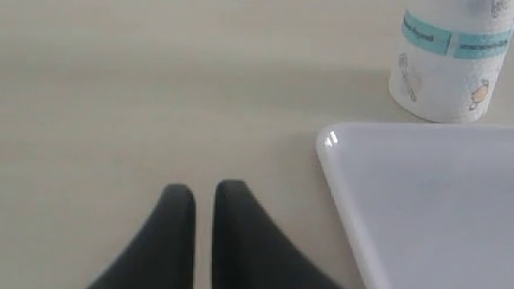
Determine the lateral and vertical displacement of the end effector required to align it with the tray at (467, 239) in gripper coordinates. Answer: 0.161 metres right, 0.139 metres down.
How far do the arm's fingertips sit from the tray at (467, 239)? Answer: 0.297 metres.
